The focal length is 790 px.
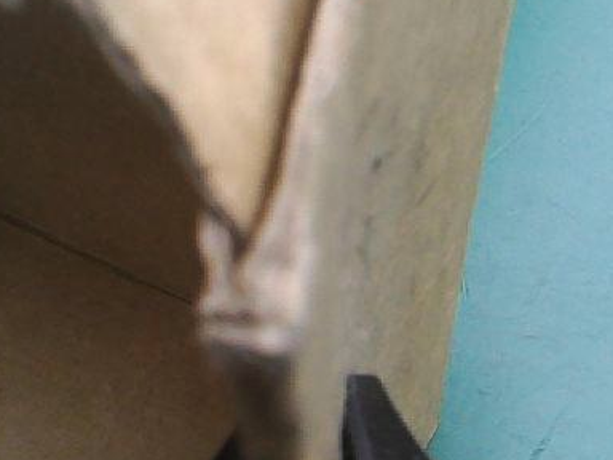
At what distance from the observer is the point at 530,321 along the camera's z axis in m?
0.240

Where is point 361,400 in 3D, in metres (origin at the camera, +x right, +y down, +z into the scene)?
(0.007, 0.023, 0.107)

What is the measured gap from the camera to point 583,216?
0.833 feet

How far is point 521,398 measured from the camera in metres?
0.229

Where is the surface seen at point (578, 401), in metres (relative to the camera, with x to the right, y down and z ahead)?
(0.078, 0.049, 0.226)

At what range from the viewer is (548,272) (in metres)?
0.247

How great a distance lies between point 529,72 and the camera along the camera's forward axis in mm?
286

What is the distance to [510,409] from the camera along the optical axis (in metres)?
0.228

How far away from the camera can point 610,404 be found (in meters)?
0.224

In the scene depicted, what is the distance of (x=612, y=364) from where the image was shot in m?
0.230

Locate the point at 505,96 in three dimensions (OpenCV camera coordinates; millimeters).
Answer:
(71, -48, 282)

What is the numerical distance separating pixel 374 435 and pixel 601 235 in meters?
0.176

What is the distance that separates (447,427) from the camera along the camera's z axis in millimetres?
229
